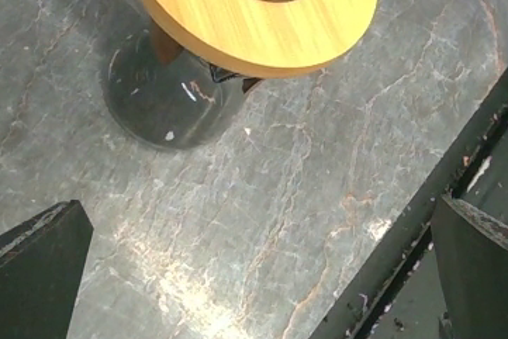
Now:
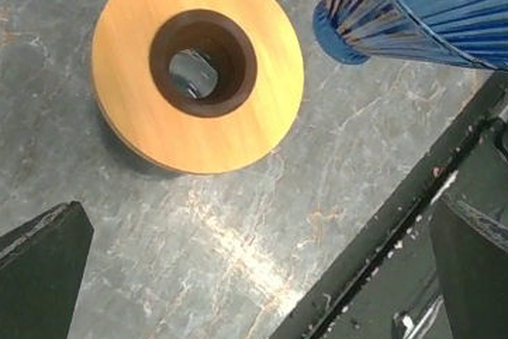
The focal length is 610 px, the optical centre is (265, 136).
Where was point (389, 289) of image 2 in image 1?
[433, 285]
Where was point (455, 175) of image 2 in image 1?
[488, 161]
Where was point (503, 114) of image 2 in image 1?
out of view
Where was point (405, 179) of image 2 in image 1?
[438, 164]
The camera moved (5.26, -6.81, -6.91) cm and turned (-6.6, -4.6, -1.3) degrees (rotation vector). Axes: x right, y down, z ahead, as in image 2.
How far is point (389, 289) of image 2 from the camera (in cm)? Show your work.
Same point in image 1: (433, 285)
Lens distortion: small
Without the rotation = (433, 285) rotated by (6.6, 4.6, 1.3) degrees = (480, 219)
Disparity in x = 480 − 389 = 91 px
Pixels from centre = 480 − 265 = 215 px
Depth = (focal length × move right − pixels from centre × move ahead) ÷ disparity = (610 × 5.26 − 215 × (-6.91)) ÷ 91 = (3208.6 − (-1485.65)) ÷ 91 = 4694.25 ÷ 91 = 51.6 cm
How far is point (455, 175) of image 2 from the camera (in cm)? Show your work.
Same point in image 1: (488, 161)
Lens distortion: small
Without the rotation = (488, 161) rotated by (6.6, 4.6, 1.3) degrees = (546, 96)
Disparity in x = 546 − 455 = 91 px
Pixels from centre = 546 − 265 = 281 px
Depth = (focal length × move right − pixels from centre × move ahead) ÷ disparity = (610 × 5.26 − 281 × (-6.91)) ÷ 91 = (3208.6 − (-1941.71)) ÷ 91 = 5150.31 ÷ 91 = 56.6 cm
